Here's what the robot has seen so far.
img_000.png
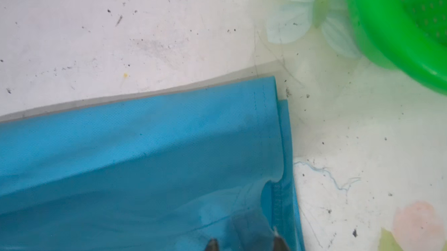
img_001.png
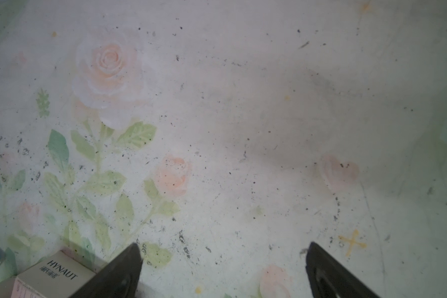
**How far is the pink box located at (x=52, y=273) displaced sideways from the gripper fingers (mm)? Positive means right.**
-202

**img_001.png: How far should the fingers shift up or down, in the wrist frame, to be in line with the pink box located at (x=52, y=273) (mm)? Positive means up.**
-119

